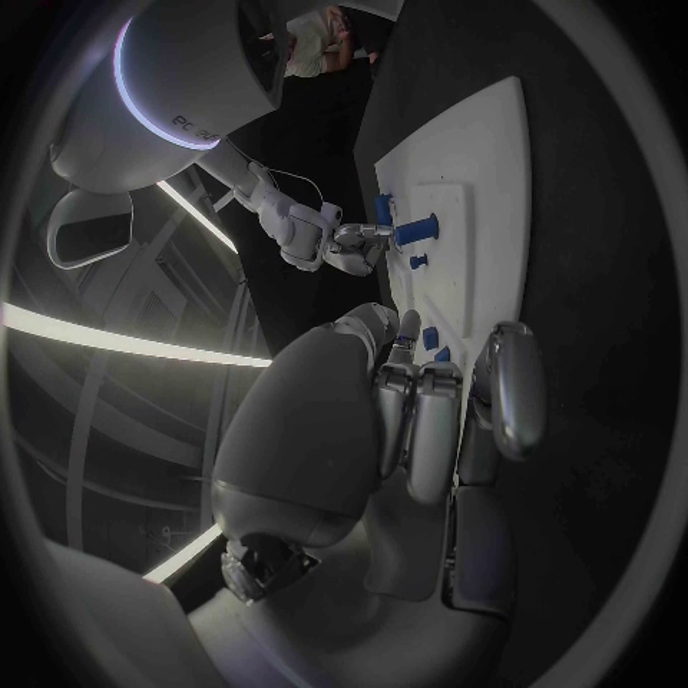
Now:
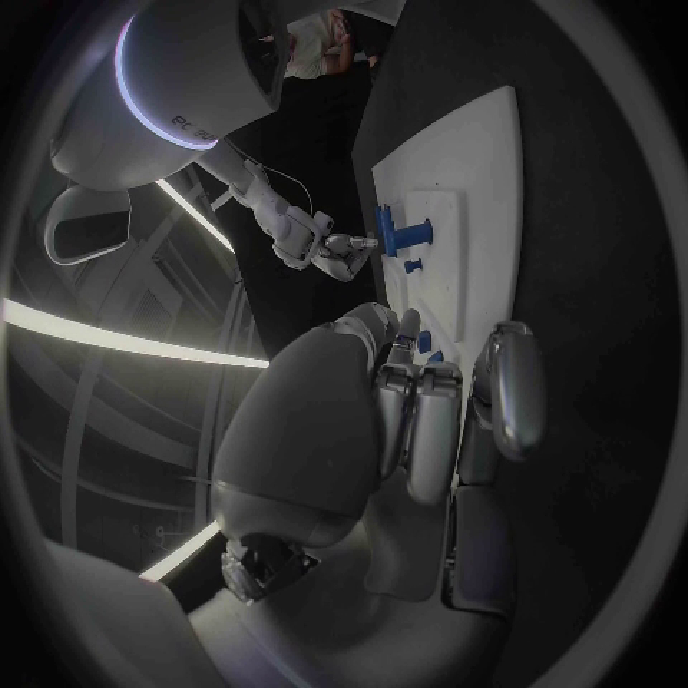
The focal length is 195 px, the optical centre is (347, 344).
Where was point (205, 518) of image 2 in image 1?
[210, 517]
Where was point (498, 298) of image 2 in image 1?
[506, 293]
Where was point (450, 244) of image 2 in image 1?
[457, 238]
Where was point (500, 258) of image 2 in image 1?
[509, 252]
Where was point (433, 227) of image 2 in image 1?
[439, 221]
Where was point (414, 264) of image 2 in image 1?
[420, 260]
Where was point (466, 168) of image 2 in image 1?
[472, 161]
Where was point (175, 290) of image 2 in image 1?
[179, 291]
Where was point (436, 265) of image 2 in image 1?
[442, 261]
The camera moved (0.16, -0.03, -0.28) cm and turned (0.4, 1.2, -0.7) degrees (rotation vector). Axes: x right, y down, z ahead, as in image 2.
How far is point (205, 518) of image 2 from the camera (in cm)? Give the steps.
Same point in image 1: (210, 517)
Lens distortion: too large to triangulate
Estimated depth ≈ 181.5 cm
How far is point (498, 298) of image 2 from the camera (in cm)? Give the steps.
Same point in image 1: (506, 293)
Lens distortion: too large to triangulate
Estimated depth ≈ 10.1 cm
